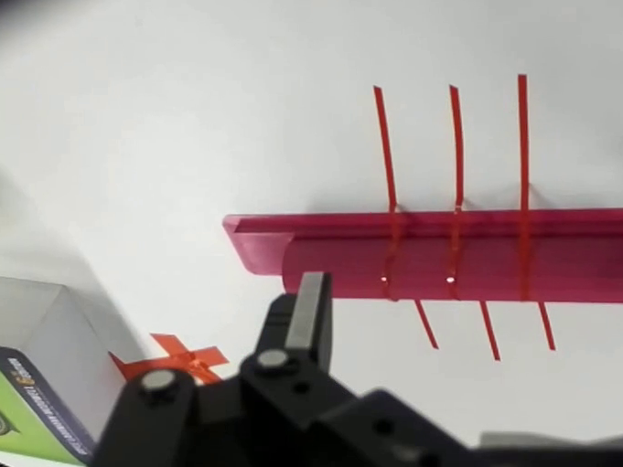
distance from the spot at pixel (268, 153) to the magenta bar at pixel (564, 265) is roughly 13.1 cm
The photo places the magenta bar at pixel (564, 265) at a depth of 24.3 cm.
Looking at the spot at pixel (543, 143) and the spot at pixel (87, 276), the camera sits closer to the spot at pixel (543, 143).
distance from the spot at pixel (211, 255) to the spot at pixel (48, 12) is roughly 13.8 cm
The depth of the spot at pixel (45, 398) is 40.8 cm.
